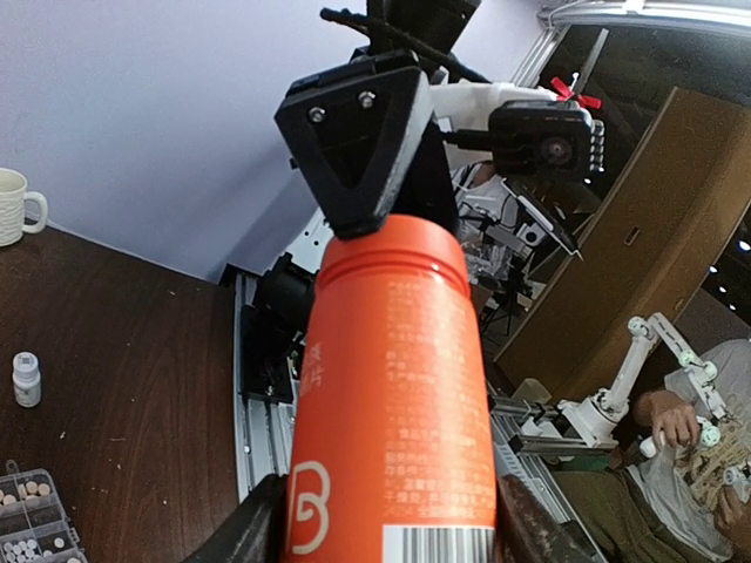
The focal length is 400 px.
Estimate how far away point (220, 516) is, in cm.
30.8
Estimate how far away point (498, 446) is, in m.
0.664
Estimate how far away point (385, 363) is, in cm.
8.6
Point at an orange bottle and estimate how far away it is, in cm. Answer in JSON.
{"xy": [392, 477], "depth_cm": 7.0}
